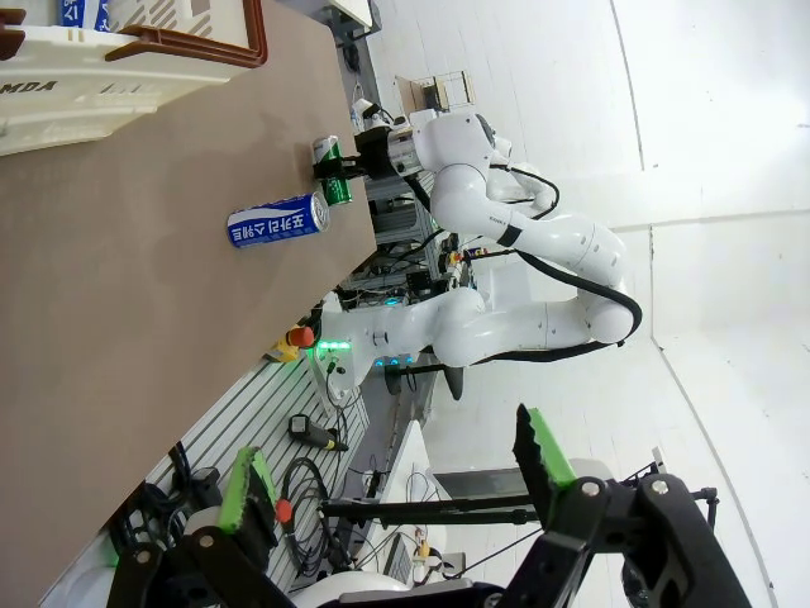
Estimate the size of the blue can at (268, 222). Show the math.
Actual size: about 13.8 cm
Endpoints: (228, 231), (328, 210)
Size in the image = sqrt((328 - 228)^2 + (231 - 210)^2) = 102 px
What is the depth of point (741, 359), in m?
3.25
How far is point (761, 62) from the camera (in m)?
2.71
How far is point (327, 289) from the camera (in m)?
0.88
